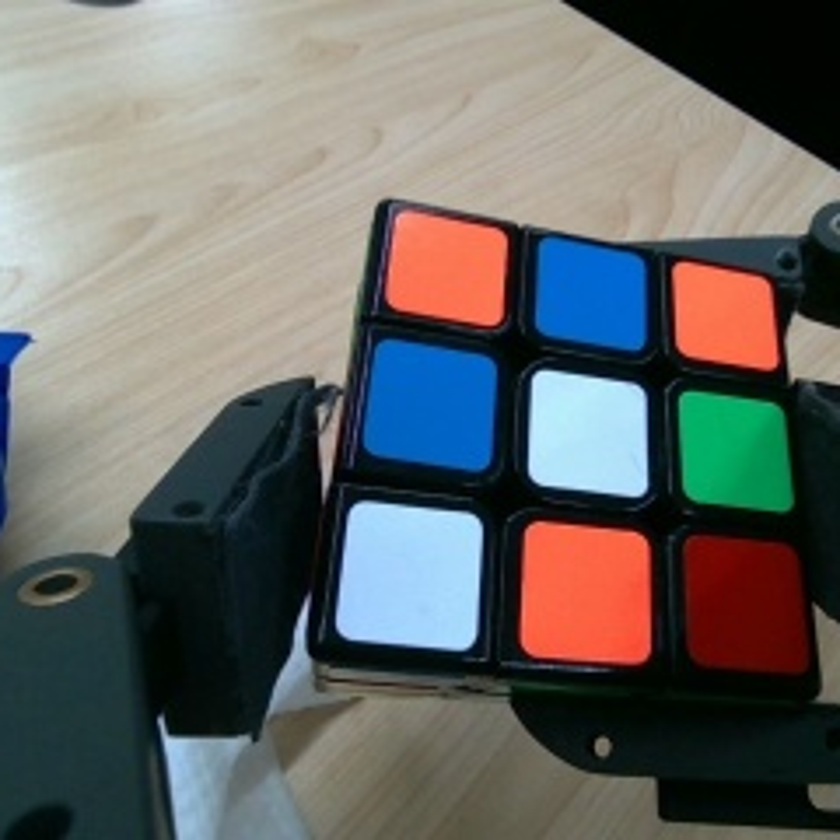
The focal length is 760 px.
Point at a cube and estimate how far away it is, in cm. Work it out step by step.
Position in the image: (575, 463)
Endpoints: (341, 443), (796, 461)
Apparent size = sqrt((796 - 341)**2 + (461 - 443)**2) = 455 px
Real size ~ 5.3 cm
Depth = focal length * real size / apparent size = 760 * 5.3 / 455 = 8.9 cm
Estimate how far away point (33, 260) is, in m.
0.252
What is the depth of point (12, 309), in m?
0.237
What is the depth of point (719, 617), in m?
0.081
